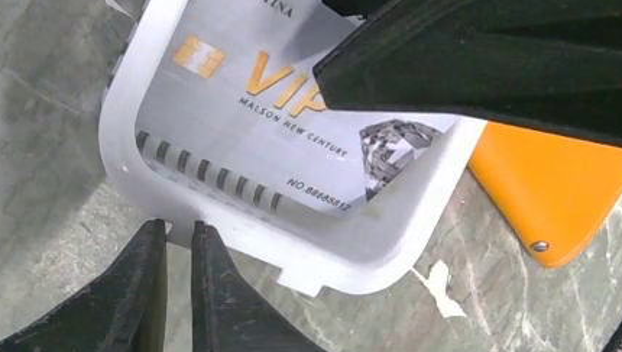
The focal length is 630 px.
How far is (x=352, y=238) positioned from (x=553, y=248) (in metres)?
0.125

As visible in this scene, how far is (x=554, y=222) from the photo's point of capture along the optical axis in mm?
274

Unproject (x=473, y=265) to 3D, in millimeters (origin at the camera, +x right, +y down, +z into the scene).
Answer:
(65, 37, 273)

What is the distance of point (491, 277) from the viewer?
28.0 cm

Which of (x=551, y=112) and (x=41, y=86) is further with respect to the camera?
(x=41, y=86)

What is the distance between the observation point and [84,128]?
0.168 m

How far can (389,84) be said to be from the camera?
13.4 cm

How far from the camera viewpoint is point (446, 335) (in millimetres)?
273

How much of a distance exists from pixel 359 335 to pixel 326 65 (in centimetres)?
13.9

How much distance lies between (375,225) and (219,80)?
64mm

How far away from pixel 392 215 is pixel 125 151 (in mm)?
88

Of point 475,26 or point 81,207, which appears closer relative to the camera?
point 475,26

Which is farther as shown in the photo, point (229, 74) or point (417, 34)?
point (229, 74)

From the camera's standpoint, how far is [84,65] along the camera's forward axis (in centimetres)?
16.4

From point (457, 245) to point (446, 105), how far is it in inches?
5.40

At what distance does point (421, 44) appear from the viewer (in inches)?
4.82

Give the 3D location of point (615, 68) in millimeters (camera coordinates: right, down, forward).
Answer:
(55, -20, 124)

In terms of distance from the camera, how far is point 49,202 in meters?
0.166

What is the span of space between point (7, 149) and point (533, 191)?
0.651 ft

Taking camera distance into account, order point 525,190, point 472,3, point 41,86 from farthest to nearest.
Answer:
point 525,190, point 41,86, point 472,3

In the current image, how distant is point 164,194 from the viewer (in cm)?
14.1

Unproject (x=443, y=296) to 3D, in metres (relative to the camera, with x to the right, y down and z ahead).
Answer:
(0.052, 0.049, 0.266)

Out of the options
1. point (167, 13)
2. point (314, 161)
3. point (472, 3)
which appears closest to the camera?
point (472, 3)
